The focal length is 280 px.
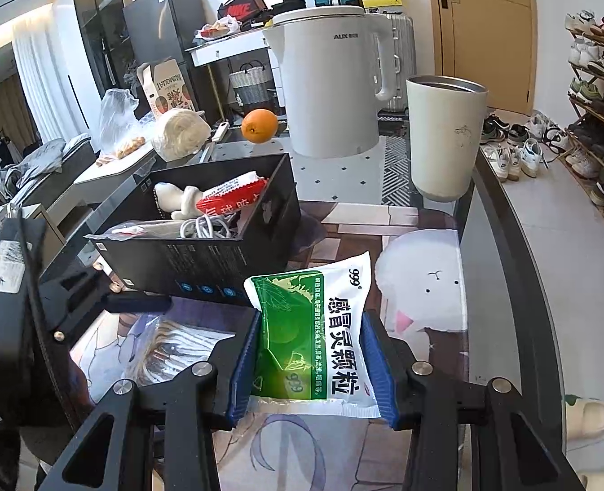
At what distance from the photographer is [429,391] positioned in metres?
0.06

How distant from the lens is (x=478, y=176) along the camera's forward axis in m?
0.30

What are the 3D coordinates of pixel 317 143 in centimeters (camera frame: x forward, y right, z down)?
(38.4, 2.2, -15.0)

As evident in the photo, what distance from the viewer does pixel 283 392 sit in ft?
0.30

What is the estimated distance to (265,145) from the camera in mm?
468

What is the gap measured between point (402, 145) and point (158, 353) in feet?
1.38

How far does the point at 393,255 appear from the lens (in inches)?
9.11

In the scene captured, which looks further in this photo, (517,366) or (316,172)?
(316,172)

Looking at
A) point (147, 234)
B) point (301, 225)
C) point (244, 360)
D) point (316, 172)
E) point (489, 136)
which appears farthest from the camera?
point (489, 136)

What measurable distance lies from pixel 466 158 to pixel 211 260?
25.0 centimetres

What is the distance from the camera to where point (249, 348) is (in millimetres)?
86

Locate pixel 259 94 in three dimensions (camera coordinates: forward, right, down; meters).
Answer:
(1.895, -0.335, -1.173)

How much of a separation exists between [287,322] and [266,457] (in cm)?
10.0

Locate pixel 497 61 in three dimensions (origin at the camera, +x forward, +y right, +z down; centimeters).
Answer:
(142.9, 156.9, -150.9)

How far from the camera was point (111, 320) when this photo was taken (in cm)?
22.7

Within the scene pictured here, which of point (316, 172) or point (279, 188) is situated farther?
point (316, 172)

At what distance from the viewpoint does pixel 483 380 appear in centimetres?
13.8

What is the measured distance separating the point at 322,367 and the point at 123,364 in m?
0.20

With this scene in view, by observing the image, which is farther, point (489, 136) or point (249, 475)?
point (489, 136)

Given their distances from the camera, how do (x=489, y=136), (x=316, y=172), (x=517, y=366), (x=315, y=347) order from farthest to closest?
(x=489, y=136) > (x=316, y=172) > (x=517, y=366) > (x=315, y=347)

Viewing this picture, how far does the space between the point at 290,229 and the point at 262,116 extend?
0.29 meters

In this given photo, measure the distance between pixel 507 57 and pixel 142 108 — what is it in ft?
8.61

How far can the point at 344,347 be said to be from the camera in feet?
0.33
